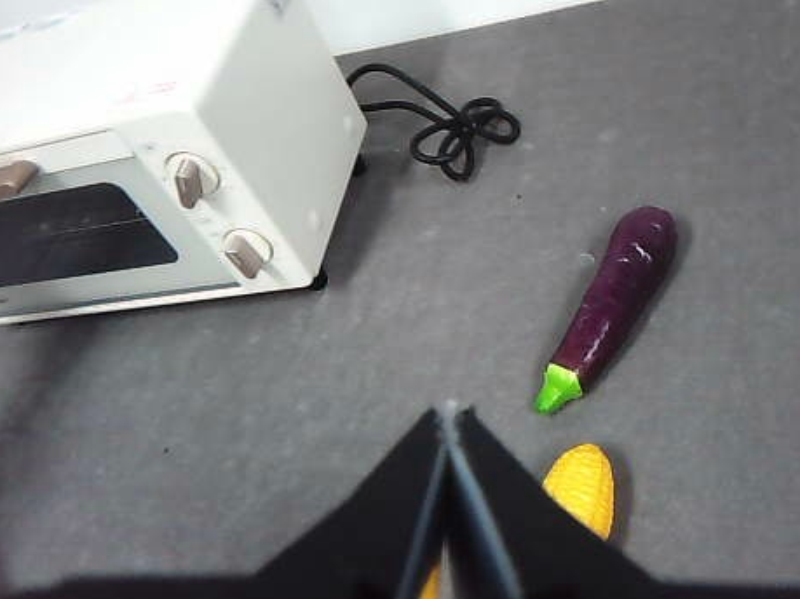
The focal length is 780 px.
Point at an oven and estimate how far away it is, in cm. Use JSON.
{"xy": [129, 147], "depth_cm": 52.6}
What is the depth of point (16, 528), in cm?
58.2
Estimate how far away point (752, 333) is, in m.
0.49
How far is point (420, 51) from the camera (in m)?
0.86
